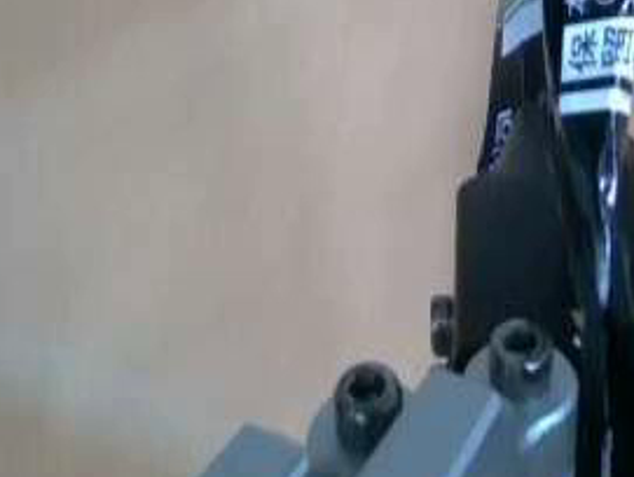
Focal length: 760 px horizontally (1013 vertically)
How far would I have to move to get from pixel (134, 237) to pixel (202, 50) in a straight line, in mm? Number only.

60

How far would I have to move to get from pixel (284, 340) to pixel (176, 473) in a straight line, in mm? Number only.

42

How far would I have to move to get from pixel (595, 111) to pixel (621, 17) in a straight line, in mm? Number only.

12

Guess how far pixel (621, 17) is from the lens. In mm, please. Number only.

107

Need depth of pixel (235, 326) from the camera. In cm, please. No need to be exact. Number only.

26

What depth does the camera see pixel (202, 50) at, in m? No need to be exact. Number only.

0.30

